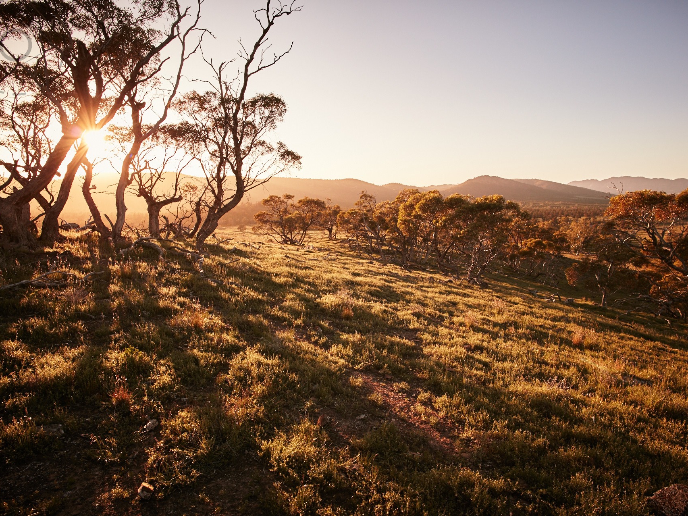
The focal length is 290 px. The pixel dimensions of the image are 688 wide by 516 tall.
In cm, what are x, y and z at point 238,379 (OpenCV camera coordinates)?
(-220, 257, 619)

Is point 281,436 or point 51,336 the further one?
point 51,336

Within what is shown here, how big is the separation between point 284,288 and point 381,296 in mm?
5329

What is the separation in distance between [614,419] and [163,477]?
8.57 m

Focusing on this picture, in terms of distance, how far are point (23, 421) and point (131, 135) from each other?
26.1 meters

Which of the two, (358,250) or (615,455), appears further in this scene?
(358,250)

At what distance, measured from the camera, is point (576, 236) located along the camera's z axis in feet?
230

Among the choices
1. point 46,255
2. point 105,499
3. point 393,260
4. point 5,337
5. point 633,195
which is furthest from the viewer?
point 393,260

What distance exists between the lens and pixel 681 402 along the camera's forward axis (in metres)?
6.96

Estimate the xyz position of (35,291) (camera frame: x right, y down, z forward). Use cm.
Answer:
(-848, 93, 836)

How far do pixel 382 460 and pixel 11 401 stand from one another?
19.4 feet

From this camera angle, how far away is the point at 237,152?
2145 centimetres

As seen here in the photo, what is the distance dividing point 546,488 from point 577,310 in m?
23.5

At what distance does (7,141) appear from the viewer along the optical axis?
860 inches

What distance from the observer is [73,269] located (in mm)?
10285

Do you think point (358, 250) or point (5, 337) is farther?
point (358, 250)

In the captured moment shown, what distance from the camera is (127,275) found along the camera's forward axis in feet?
36.2

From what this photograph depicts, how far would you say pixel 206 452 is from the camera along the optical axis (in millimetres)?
4391

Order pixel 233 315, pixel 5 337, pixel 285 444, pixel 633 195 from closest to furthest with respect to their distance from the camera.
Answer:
pixel 285 444 → pixel 5 337 → pixel 233 315 → pixel 633 195

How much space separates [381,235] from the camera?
1773 inches

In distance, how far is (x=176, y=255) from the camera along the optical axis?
51.1 ft

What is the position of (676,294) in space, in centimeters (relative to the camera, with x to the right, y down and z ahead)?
(3435, 373, 2802)

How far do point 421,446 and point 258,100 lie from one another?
25457 mm
